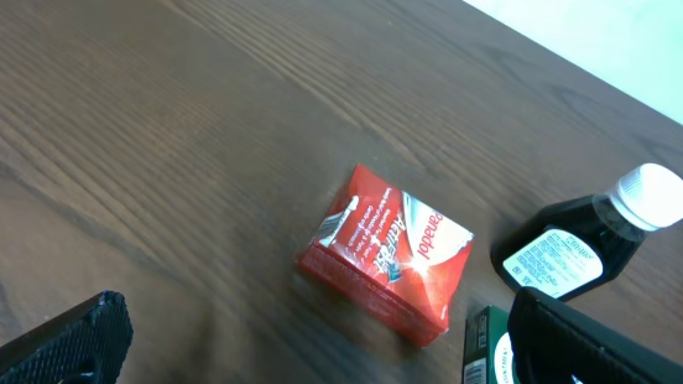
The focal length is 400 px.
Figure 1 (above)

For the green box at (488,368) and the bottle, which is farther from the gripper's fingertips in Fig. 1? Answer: The bottle
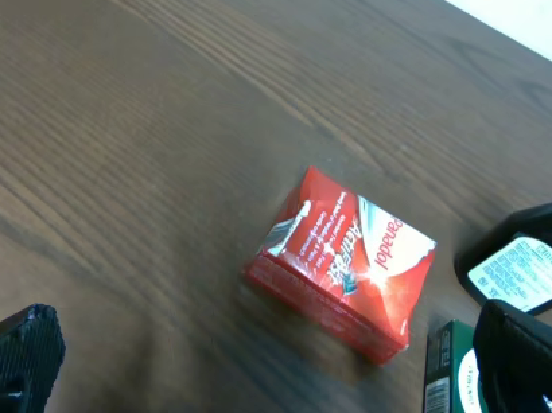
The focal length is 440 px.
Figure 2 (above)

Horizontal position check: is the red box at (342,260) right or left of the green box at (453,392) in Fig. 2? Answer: Left
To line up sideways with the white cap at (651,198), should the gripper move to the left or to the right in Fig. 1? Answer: Right
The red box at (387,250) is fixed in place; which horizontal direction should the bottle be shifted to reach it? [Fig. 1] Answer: Left
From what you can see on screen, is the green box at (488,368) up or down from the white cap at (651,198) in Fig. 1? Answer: Down
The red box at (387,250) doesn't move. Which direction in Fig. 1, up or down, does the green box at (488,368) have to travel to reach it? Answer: Up
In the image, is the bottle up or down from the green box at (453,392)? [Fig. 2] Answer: Up
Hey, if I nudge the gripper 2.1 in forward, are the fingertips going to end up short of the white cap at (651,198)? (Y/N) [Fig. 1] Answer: Y
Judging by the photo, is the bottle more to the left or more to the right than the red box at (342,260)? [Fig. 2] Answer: Right
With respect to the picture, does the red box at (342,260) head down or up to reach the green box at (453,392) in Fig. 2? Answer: Down
